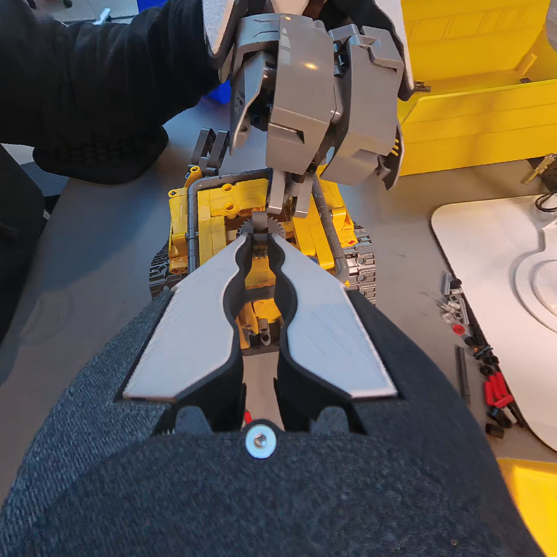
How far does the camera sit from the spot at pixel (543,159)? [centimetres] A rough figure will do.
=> 32 cm
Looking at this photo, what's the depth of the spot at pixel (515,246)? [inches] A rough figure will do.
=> 11 in
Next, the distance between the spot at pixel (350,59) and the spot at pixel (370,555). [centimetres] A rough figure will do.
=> 15 cm
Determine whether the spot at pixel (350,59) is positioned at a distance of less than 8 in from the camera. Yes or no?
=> Yes
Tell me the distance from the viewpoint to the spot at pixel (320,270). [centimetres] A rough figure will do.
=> 11 cm
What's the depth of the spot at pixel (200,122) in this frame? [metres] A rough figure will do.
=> 0.39 m
